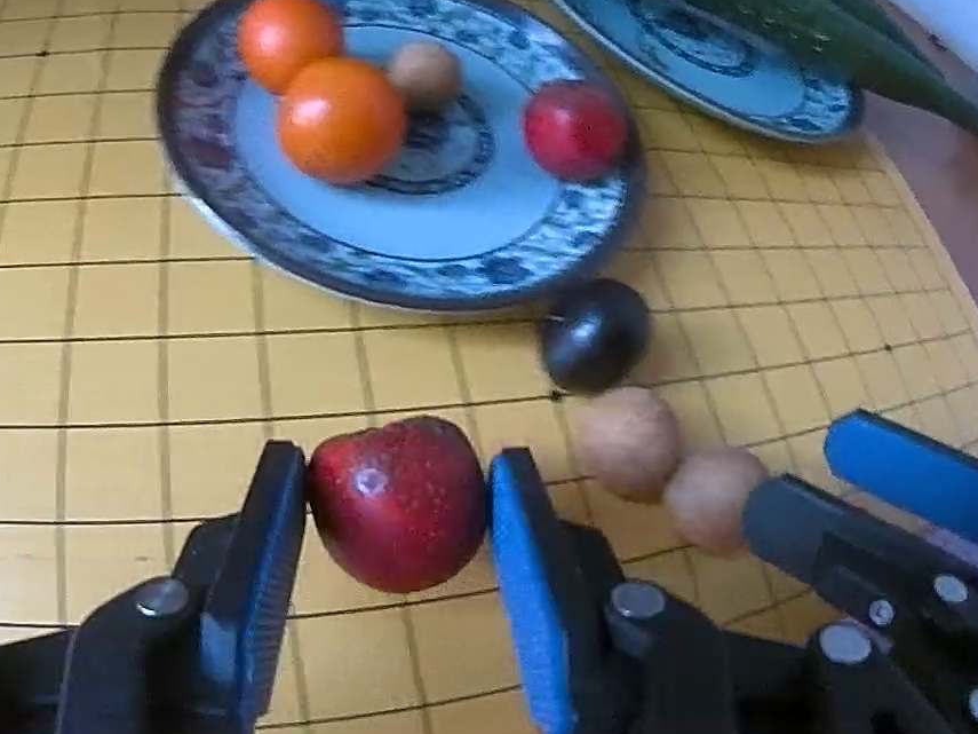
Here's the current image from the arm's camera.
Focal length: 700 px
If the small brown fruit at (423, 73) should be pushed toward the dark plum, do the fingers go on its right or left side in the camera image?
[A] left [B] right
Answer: [A]
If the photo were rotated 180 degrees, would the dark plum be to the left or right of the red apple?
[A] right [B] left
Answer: [B]
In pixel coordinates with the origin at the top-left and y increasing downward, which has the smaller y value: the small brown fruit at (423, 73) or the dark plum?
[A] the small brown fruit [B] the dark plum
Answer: [A]
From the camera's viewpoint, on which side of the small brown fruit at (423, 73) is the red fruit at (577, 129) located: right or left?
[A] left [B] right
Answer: [B]
